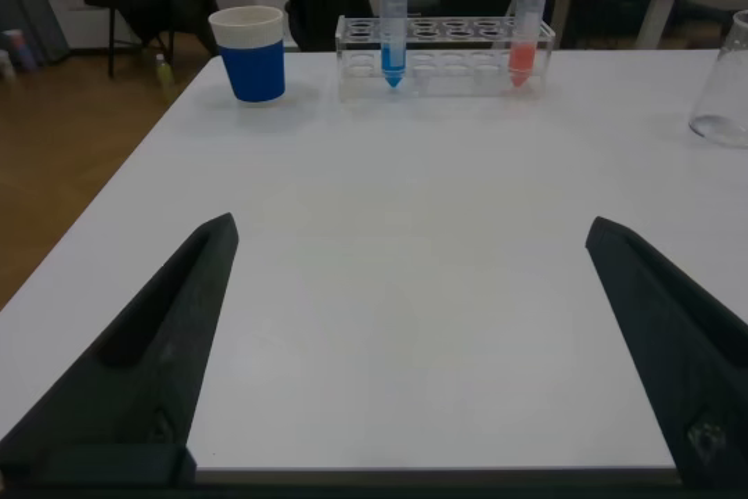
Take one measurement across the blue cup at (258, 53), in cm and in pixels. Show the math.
Physical size ≈ 6.3 cm
Opposite edges: (222, 56), (283, 51)
Size in pixels = √((283 - 222)² + (56 - 51)²) = 61 px
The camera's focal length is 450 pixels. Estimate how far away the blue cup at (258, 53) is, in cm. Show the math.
Depth = focal length · physical size / size in pixels = 450 · 6.3 / 61 = 46.5 cm
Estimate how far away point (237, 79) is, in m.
0.49
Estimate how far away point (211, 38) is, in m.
2.44
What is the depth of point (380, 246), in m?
0.33
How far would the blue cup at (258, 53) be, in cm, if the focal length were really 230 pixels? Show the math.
Depth = focal length · physical size / size in pixels = 230 · 6.3 / 61 = 23.8 cm
